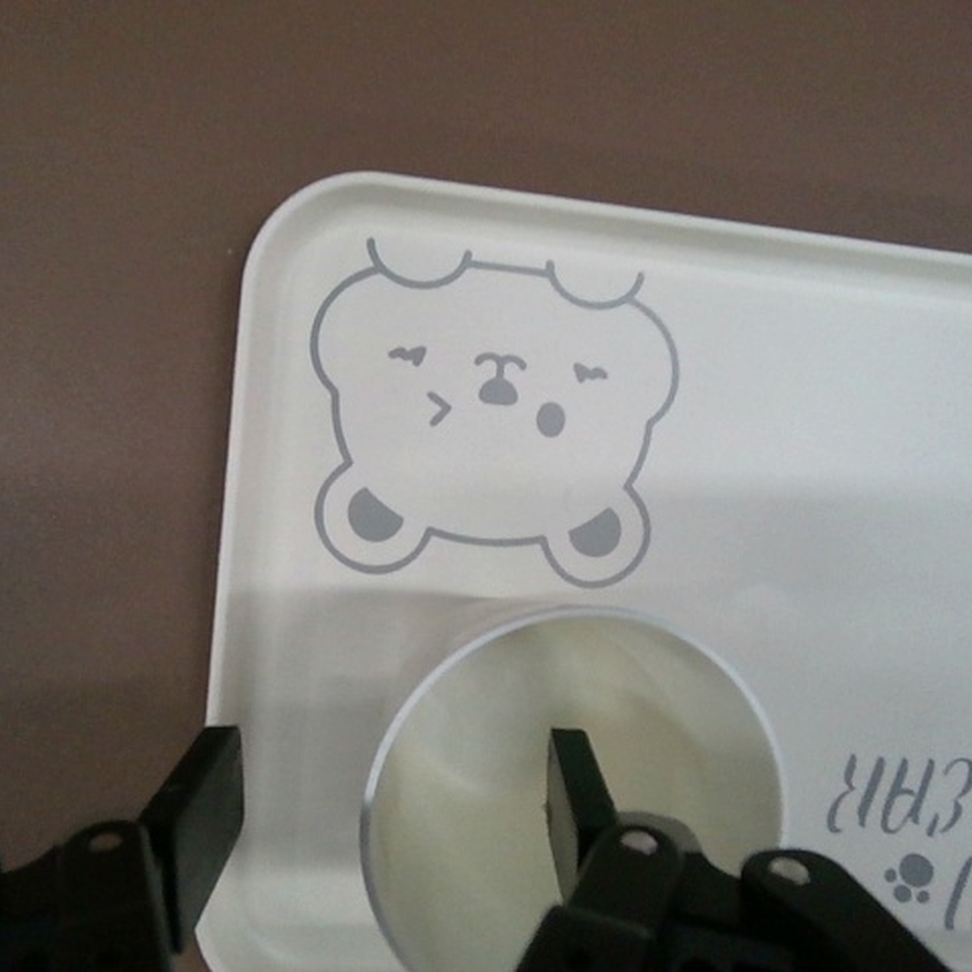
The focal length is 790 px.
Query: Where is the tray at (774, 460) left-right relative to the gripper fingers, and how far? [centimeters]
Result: right 11 cm
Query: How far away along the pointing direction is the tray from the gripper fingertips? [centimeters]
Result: about 7 cm
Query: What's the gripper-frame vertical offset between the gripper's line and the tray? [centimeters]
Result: up 7 cm
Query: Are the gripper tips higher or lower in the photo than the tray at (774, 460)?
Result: lower
